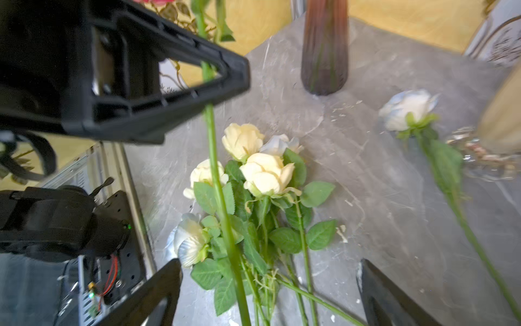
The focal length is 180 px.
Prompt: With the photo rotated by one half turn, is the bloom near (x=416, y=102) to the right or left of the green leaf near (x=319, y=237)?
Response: left

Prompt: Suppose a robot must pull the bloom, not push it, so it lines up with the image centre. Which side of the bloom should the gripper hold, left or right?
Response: left

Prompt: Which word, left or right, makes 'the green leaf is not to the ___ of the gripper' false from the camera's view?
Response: right

